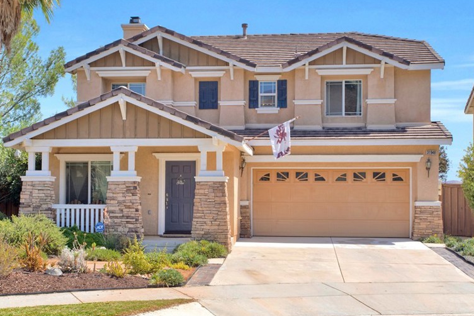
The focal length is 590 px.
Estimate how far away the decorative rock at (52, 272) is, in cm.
1157.0
